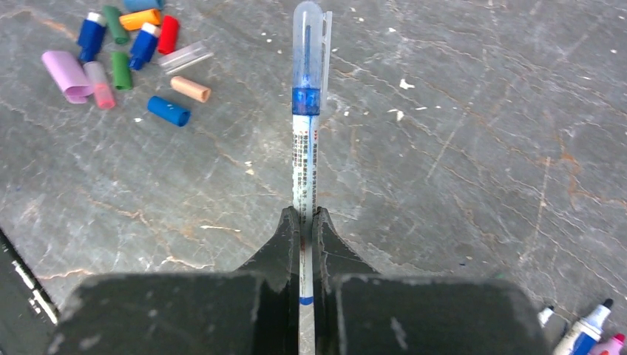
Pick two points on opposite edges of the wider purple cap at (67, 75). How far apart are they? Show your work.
Actual size ~ 2.3 cm
Opposite edges: (56, 83), (81, 67)
Size in pixels = sqrt((81 - 56)**2 + (83 - 67)**2) = 30 px
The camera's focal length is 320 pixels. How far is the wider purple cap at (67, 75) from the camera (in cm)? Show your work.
Depth = focal length * actual size / size in pixels = 320 * 2.3 / 30 = 24.5 cm
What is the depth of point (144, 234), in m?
0.271
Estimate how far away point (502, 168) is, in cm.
24.4
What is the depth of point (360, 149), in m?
0.256
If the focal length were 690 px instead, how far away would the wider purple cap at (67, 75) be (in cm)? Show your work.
Depth = focal length * actual size / size in pixels = 690 * 2.3 / 30 = 52.9 cm
